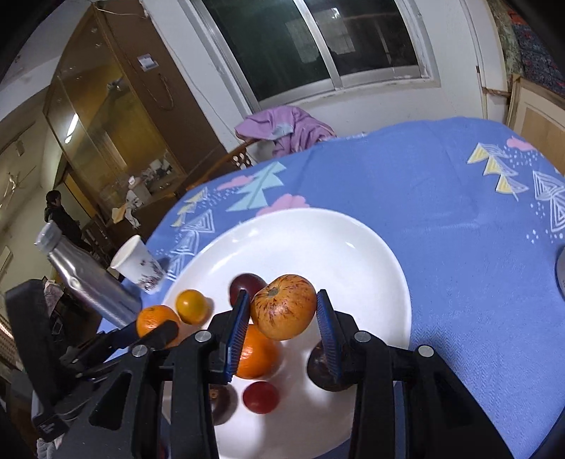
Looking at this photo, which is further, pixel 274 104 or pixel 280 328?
pixel 274 104

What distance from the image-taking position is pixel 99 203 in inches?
54.48

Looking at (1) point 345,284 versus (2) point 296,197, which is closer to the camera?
(1) point 345,284

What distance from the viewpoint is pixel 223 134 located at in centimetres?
125.6

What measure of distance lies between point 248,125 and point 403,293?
1.031 m

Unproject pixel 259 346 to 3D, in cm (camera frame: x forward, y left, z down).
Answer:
(14.2, 1.8, 7.6)

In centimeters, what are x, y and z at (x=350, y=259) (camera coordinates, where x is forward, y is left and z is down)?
(19.2, -6.0, 1.7)

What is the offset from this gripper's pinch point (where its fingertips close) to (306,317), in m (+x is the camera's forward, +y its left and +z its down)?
(-0.018, -0.011, 0.005)

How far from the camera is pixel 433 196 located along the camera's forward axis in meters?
0.217

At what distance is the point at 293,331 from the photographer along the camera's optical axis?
0.109 metres

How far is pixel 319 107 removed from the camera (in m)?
1.005

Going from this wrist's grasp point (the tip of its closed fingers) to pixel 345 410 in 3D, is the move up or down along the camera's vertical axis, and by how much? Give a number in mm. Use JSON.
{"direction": "down", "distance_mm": 76}

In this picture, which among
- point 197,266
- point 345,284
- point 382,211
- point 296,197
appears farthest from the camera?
point 296,197

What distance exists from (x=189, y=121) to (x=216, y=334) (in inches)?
51.40

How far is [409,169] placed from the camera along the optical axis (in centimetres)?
26.6

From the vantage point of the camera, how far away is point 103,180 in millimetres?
1245

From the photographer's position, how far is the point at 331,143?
0.407 metres

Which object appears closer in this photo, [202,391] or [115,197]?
[202,391]

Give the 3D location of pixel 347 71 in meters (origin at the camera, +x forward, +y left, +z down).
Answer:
(0.912, -0.358, -0.953)

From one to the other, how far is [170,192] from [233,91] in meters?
0.712

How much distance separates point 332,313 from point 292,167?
0.338 meters

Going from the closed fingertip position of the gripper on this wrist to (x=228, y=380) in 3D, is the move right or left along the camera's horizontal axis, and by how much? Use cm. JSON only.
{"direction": "left", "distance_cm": 2.1}

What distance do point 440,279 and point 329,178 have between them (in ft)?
0.723

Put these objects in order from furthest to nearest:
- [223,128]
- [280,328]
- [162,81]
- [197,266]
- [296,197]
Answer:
1. [223,128]
2. [162,81]
3. [296,197]
4. [197,266]
5. [280,328]

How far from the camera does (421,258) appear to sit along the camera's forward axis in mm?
177

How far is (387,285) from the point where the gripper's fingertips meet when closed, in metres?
0.079

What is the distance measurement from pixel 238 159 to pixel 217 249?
894 millimetres
